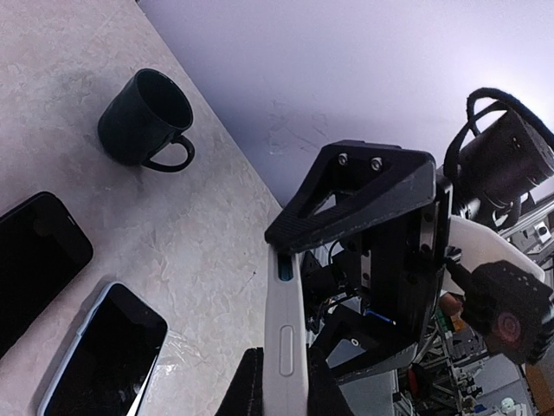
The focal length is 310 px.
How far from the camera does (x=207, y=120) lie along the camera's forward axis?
0.57m

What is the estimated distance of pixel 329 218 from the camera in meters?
0.12

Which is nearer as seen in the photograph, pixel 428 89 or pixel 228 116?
pixel 428 89

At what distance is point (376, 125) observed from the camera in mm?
640

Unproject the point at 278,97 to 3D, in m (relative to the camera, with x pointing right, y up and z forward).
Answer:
(0.001, 0.247, 0.651)

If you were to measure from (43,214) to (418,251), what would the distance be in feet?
0.93

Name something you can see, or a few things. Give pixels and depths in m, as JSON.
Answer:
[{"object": "black housing", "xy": [484, 290], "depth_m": 0.119}]

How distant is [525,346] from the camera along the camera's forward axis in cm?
9.6

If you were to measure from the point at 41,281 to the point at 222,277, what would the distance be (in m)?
0.24

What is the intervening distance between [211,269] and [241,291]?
5.8cm

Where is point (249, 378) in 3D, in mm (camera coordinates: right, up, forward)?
(-8, -45, 73)

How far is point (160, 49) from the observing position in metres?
0.53

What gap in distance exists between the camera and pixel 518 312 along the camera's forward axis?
3.95 inches

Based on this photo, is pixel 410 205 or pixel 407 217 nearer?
pixel 410 205

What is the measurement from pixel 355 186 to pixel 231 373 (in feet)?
0.91

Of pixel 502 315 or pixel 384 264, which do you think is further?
pixel 384 264

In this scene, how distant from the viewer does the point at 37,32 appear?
261 millimetres

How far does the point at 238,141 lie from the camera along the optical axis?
71.3 centimetres
